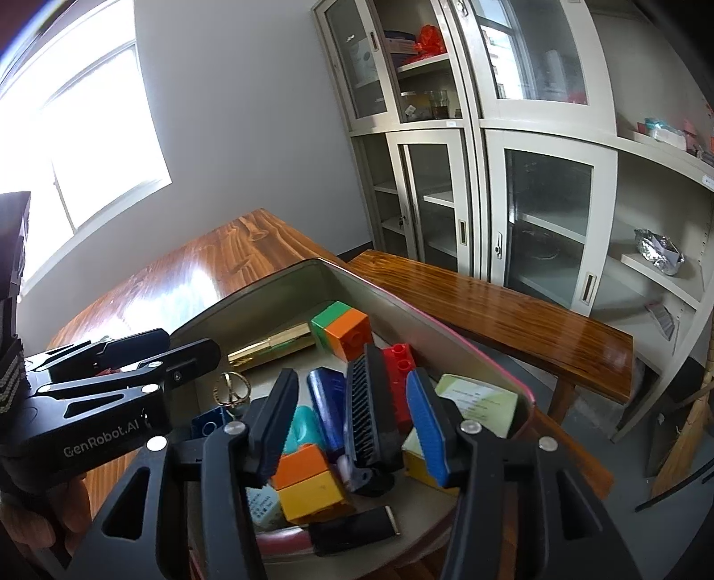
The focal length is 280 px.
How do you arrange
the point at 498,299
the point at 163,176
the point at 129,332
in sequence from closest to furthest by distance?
the point at 129,332, the point at 498,299, the point at 163,176

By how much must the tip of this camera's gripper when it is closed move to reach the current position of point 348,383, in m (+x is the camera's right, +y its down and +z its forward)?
(-0.003, 0.014, 0.045)

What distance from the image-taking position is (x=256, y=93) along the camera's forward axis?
1003 millimetres

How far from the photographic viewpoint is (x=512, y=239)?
817 mm

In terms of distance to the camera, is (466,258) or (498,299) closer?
(498,299)

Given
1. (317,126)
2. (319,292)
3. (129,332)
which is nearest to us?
(319,292)

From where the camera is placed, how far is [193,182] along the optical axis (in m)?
1.083

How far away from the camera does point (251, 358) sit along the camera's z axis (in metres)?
0.232

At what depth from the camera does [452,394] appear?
130mm

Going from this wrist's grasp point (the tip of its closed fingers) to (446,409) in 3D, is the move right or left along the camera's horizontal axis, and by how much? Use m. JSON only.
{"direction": "right", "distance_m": 0.032}

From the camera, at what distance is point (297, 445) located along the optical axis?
155mm

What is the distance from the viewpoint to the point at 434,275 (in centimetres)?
84.9

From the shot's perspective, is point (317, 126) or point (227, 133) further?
point (317, 126)

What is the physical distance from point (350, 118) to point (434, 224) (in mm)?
718

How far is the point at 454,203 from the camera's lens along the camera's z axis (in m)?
0.948

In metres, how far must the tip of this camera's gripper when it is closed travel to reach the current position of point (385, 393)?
0.035

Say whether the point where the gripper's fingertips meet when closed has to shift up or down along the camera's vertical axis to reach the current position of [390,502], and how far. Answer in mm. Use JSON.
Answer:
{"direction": "down", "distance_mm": 78}

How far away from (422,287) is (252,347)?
0.663 meters

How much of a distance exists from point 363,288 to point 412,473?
0.479 ft

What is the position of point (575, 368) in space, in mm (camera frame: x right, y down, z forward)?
(501, 142, 451)

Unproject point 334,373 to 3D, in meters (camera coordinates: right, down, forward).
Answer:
(-0.012, 0.049, 0.191)

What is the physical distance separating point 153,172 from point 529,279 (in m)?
1.776

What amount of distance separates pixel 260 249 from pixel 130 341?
38.9 centimetres

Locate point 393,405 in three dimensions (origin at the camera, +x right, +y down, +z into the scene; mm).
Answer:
(24, 58, 149)

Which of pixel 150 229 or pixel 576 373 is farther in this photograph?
pixel 150 229

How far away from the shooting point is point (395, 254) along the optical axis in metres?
1.703

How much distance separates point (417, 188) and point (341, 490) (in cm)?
124.2
